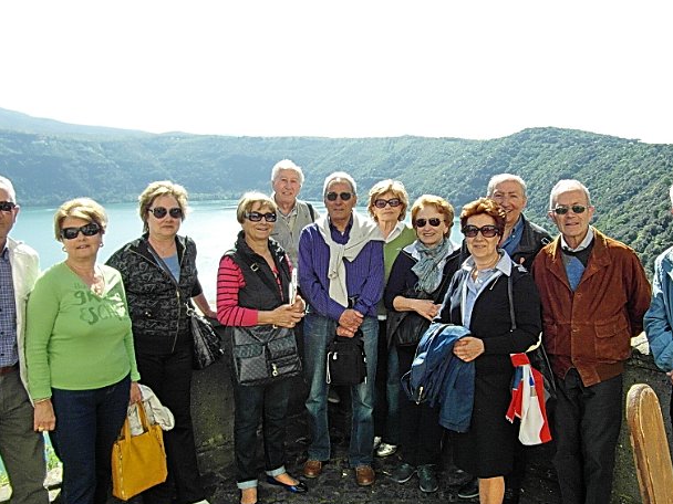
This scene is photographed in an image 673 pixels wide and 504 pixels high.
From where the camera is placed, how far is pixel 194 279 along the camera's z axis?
12.6ft

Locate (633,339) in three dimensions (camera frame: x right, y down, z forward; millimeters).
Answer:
(1768, 524, 3548)

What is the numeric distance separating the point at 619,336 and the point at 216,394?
2727mm

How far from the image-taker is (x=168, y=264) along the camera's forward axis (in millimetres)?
3706

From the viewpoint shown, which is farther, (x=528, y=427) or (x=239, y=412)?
(x=239, y=412)

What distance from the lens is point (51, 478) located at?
399cm

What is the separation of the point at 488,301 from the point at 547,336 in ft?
1.44

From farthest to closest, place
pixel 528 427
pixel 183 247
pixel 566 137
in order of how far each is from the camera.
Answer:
pixel 566 137, pixel 183 247, pixel 528 427

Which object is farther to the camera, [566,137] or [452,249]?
[566,137]

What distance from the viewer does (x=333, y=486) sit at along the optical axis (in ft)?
13.9

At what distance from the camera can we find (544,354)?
3353 millimetres

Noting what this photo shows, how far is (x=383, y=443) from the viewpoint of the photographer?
15.8ft

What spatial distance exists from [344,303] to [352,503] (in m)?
1.32

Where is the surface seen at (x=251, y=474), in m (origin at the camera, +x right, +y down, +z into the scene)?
(-0.55, 1.46, 4.03)

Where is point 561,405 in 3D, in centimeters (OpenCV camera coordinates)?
(128, 87, 342)

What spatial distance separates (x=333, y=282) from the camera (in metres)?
4.08

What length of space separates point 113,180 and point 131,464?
222ft

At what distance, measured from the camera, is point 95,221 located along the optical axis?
129 inches

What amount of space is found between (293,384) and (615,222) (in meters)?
6.37

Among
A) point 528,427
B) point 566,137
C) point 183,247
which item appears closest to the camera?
point 528,427

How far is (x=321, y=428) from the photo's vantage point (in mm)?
4375

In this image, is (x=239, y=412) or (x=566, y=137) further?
(x=566, y=137)

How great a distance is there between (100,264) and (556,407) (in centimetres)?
270
